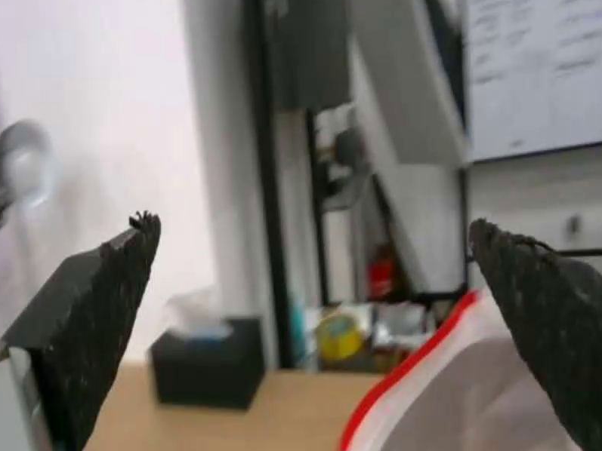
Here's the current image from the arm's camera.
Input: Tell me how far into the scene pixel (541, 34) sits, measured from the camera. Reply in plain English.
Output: The camera is separated from pixel (541, 34) by 2.34 metres.
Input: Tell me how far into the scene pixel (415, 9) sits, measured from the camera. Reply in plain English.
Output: The camera is separated from pixel (415, 9) by 1.42 metres.
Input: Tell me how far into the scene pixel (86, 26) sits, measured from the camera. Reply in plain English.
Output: The camera is separated from pixel (86, 26) by 0.74 metres.
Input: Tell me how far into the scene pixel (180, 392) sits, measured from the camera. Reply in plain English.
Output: The camera is separated from pixel (180, 392) by 0.70 metres.
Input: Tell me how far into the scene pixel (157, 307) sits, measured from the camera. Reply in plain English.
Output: The camera is separated from pixel (157, 307) by 0.84 metres.
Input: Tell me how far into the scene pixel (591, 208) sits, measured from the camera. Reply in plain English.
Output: The camera is separated from pixel (591, 208) by 2.60 metres.
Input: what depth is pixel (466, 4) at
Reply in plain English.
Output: In this image, the depth of pixel (466, 4) is roughly 2.40 metres.
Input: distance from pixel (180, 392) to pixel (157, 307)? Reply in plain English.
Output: The vector from pixel (180, 392) to pixel (157, 307) has a length of 0.20 metres.
